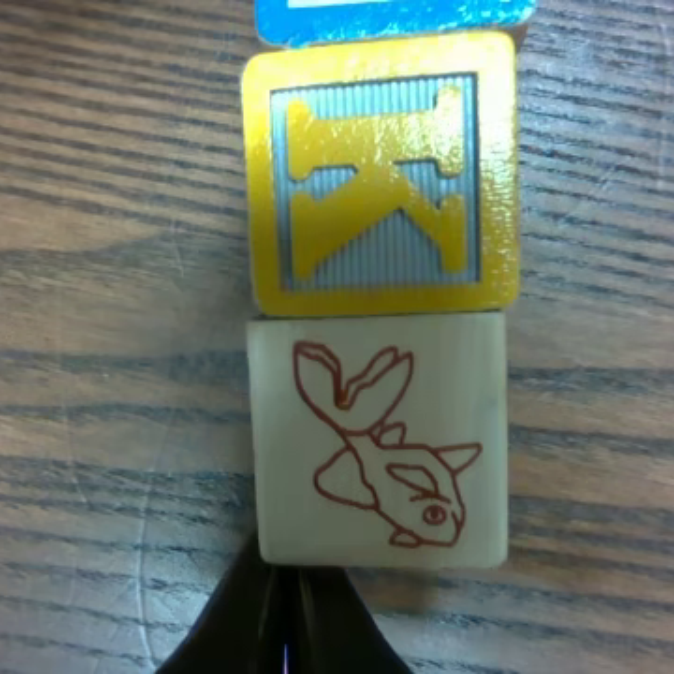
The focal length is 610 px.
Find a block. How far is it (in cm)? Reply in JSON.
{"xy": [377, 390], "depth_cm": 7.0}
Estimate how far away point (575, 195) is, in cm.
9.4
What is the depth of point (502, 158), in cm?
6.5
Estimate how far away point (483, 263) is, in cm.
6.7
